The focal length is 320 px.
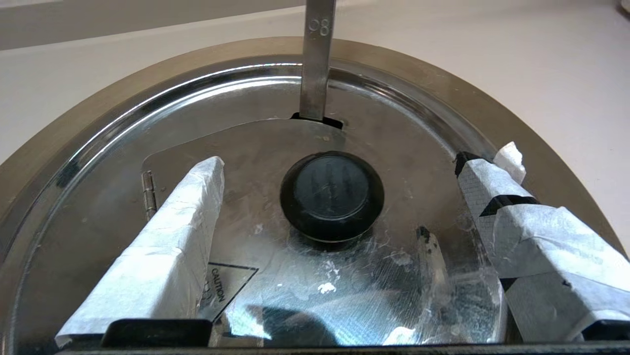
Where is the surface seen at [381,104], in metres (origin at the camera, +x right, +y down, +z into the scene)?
(0.037, -0.043, 0.184)

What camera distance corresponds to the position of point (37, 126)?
19.4cm

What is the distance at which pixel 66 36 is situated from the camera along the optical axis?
23.4cm

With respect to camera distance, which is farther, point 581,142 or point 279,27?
point 279,27

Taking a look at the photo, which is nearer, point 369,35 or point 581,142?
point 581,142

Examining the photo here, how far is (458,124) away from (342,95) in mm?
66

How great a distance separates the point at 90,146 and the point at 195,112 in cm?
5.7

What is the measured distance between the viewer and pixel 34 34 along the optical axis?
22.9 cm

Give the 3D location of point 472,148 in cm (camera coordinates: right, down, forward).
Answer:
(7.7, -1.5, 15.8)

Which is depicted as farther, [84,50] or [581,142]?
[84,50]

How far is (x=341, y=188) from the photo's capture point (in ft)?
0.418

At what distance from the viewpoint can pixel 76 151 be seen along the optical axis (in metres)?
0.165

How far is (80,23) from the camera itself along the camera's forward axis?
9.02 inches

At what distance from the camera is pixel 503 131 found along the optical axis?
16.4 centimetres

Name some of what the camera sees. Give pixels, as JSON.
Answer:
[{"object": "black knob", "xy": [332, 195]}, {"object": "lid", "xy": [276, 286]}]

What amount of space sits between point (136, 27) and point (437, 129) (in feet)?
0.756

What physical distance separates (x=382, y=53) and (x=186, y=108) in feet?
0.417

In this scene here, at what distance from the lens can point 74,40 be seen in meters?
0.238
